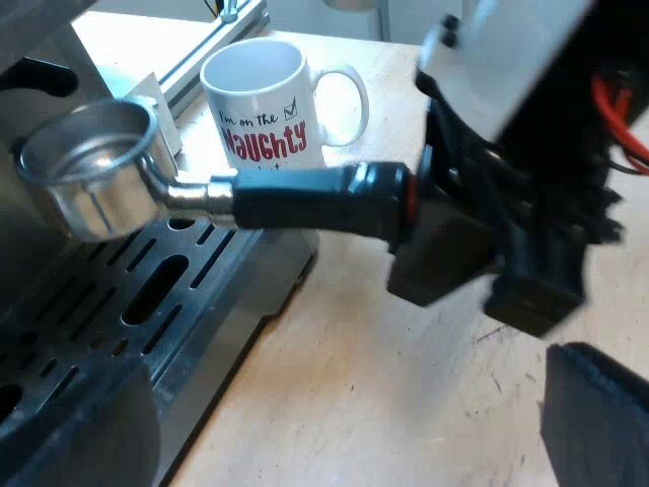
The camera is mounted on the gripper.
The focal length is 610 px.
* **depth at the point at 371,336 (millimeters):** 397
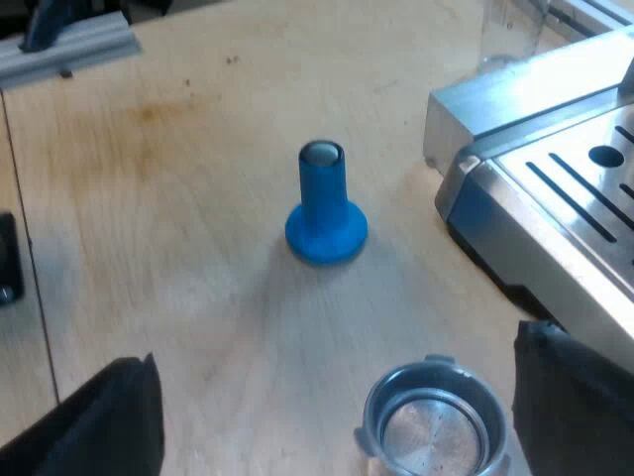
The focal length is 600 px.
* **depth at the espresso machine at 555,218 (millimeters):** 305
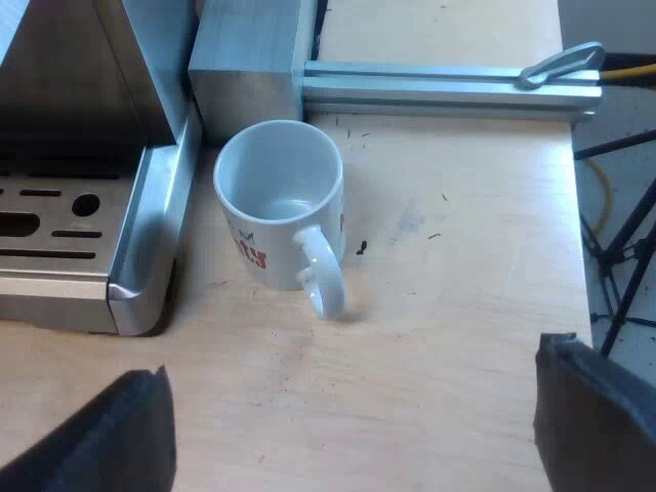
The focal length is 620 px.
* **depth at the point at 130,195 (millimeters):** 432
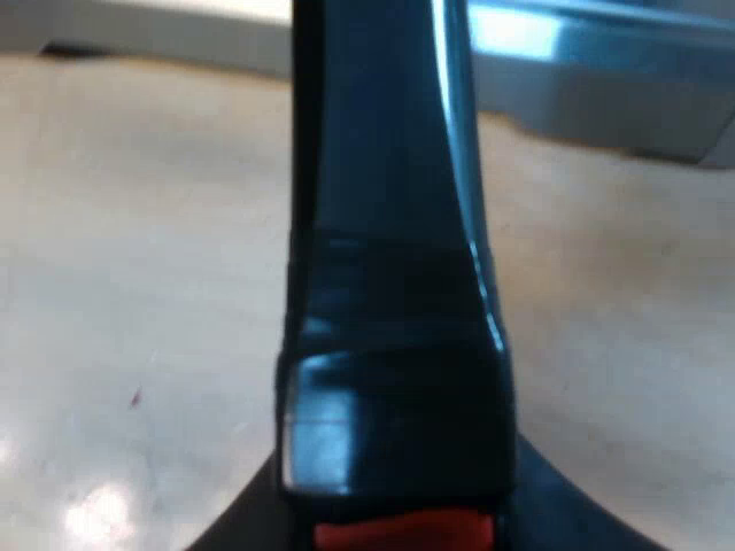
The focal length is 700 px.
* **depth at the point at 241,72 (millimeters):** 262
